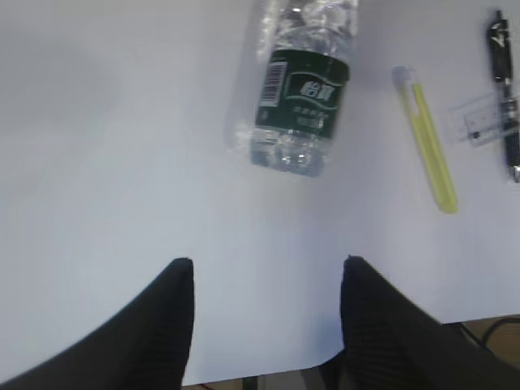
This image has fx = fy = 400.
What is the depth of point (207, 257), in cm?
33.7
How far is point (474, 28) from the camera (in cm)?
33.6
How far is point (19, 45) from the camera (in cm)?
30.8
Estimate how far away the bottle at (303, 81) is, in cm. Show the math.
True span ≈ 5.5 cm
Edge pixels: (267, 72), (342, 91)
Span in the image = √((342 − 267)² + (91 − 72)²) = 77 px
Depth = focal length × true span ÷ span in the image = 400 × 5.5 ÷ 77 = 28.6 cm
